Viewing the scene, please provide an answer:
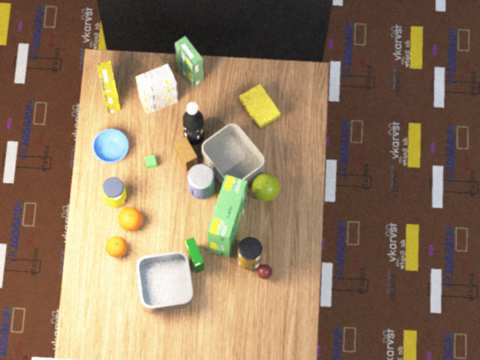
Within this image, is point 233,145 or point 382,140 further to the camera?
point 382,140

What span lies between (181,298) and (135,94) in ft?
2.075

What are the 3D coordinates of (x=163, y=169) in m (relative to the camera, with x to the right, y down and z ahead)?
(-0.220, -0.029, 4.239)

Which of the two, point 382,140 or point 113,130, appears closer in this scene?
point 113,130

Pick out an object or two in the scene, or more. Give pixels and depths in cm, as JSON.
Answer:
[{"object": "bottle", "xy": [193, 124], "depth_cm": 411.8}]

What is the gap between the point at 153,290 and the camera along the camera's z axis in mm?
4125

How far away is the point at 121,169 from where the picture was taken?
4238 millimetres

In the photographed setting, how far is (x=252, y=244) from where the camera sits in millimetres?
4045

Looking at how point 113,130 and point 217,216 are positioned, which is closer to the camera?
point 217,216

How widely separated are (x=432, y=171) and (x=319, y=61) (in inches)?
21.33

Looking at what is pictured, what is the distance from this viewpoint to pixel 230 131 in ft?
13.955

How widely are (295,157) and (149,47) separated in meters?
0.981

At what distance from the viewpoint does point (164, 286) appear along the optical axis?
4.129 meters

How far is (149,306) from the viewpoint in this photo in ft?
13.309

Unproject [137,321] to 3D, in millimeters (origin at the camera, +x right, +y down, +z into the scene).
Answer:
(-287, 396, 4100)

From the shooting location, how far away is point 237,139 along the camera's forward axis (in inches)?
167.99

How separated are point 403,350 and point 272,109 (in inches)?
40.33

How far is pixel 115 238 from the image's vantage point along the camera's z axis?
412.0cm
